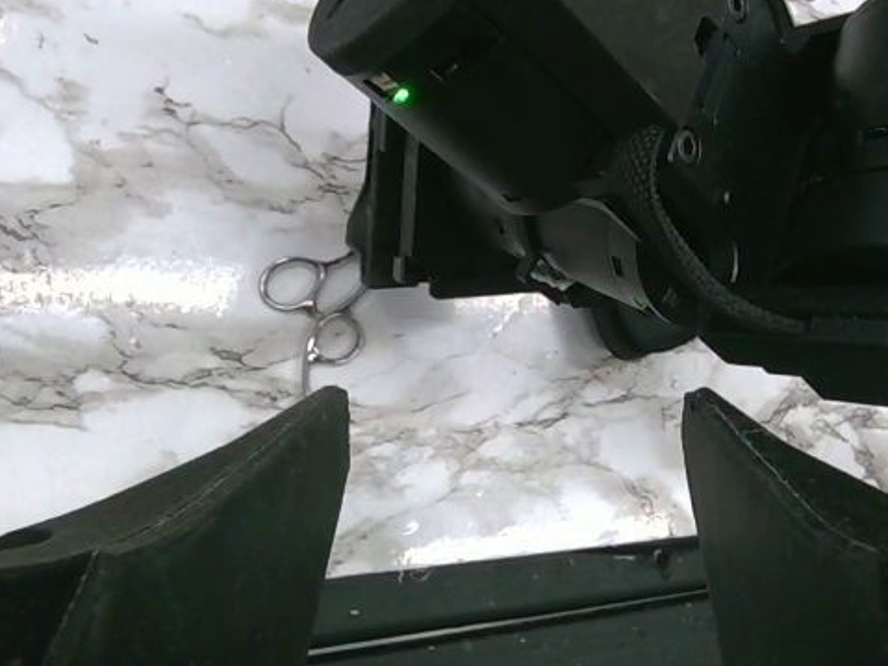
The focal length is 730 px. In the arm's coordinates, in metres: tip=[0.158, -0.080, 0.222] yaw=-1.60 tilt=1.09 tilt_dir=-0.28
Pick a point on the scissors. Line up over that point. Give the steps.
Scissors: at (323, 268)
Going straight down, the gripper lands at: (341, 414)
Offset right in the image ~ -0.011 m
Offset up in the image ~ 0.069 m
Image right, in the arm's axes = (cos(yaw), sin(yaw)) = (cos(-1.60), sin(-1.60)) = (-0.029, -1.000)
Image up, in the arm's axes = (-sin(yaw), cos(yaw)) = (1.000, -0.029)
Move = offset right * image right + offset up * image up = -0.011 * (-0.029, -1.000) + 0.069 * (1.000, -0.029) = (0.069, 0.009) m
New position = tip + move = (0.158, -0.080) + (0.069, 0.009) = (0.227, -0.071) m
Distance to move = sqrt(0.069**2 + 0.009**2) = 0.070 m
Lined up already (within 0.02 m)? 0.070 >= 0.02, so no
